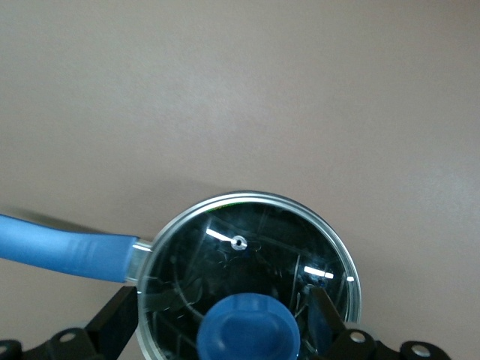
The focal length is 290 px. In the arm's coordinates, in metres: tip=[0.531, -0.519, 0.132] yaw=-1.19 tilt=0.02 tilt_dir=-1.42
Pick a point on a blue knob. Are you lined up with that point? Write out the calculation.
Blue knob: pixel (247, 333)
Where the gripper would land: (226, 266)
Gap right in the picture: about 0.013 m
Gap up in the picture: about -0.018 m
Picture right, in the arm's axes = (cos(yaw), sin(yaw)) = (cos(-1.19), sin(-1.19)) = (0.372, -0.928)
Picture up, in the arm's axes = (-sin(yaw), cos(yaw)) = (0.928, 0.372)
Move = gap right * picture right + gap up * picture up = 0.013 * (0.372, -0.928) + (-0.018) * (0.928, 0.372) = (-0.012, -0.019) m
Goal = tip + move = (0.531, -0.519) + (-0.012, -0.019) = (0.519, -0.538) m
Length of the move = sqrt((-0.012)^2 + (-0.019)^2) = 0.022 m
Lined up (within 0.02 m)? 0.022 >= 0.02, so no
